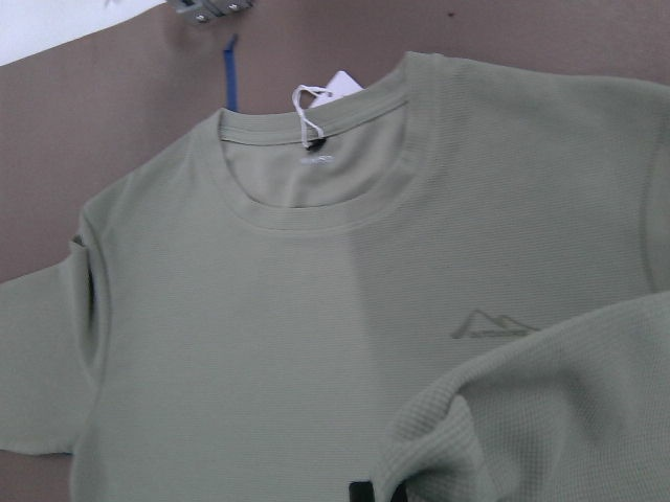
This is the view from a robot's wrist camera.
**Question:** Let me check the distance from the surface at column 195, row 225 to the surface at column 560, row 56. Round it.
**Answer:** approx 30 cm

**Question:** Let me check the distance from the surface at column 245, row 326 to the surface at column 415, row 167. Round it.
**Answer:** approx 18 cm

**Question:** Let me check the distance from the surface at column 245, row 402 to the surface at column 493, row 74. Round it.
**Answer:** approx 30 cm

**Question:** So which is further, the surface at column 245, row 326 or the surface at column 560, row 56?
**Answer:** I'd go with the surface at column 245, row 326.

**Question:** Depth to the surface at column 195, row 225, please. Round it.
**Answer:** It's about 41 cm away.

